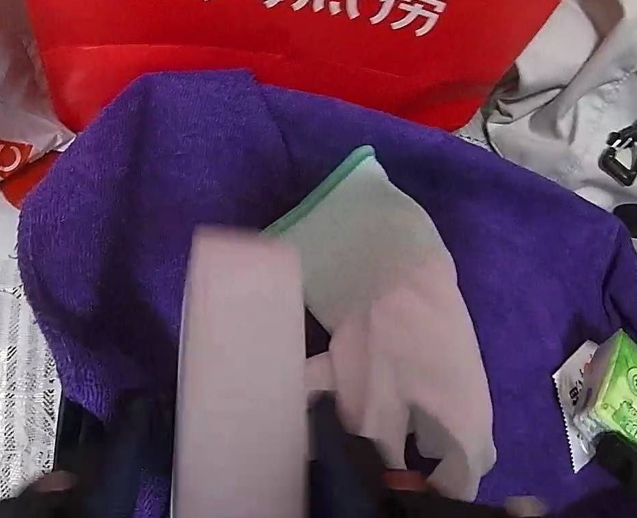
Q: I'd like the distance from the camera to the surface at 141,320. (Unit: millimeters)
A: 130 millimeters
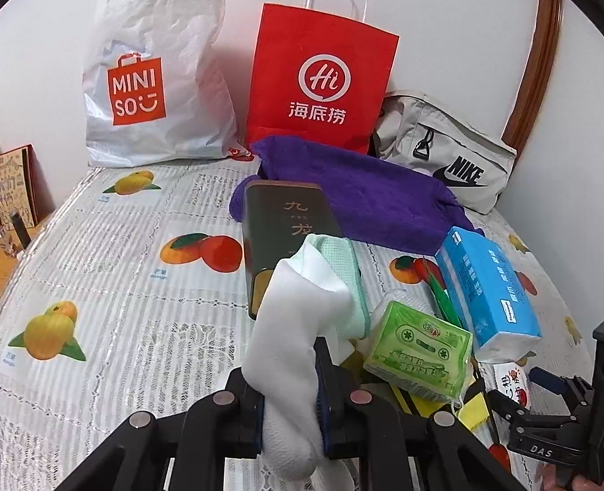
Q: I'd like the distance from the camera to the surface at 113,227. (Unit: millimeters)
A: 259 millimeters
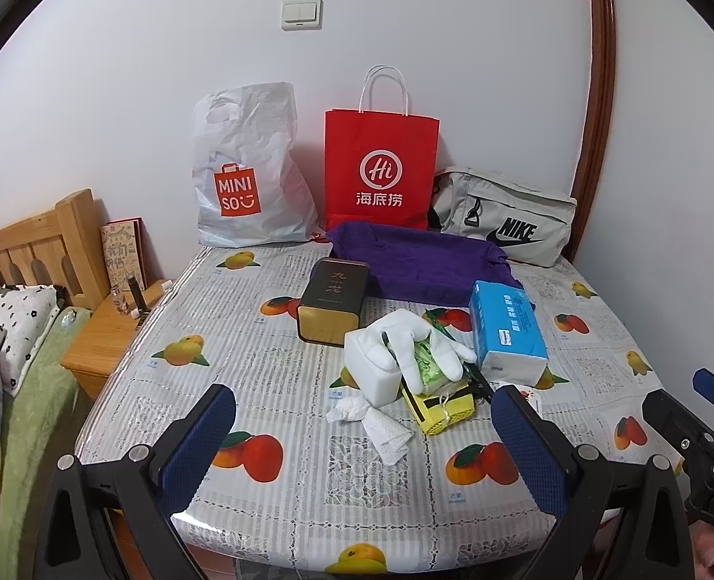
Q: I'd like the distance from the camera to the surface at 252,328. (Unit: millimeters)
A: 417 millimeters
